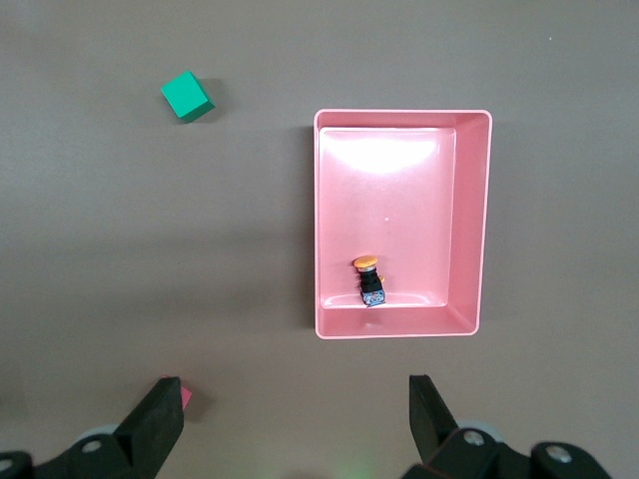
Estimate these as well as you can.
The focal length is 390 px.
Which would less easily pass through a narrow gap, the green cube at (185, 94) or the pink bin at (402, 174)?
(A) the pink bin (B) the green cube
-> A
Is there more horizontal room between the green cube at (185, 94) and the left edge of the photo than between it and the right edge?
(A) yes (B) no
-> B
